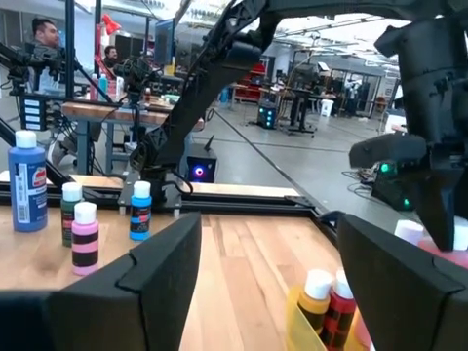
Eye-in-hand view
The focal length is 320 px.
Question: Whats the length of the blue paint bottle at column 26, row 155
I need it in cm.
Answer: ~16.5 centimeters

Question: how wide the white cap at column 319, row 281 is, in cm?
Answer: ~2.7 centimeters

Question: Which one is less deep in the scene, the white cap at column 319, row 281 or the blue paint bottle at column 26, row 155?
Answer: The white cap

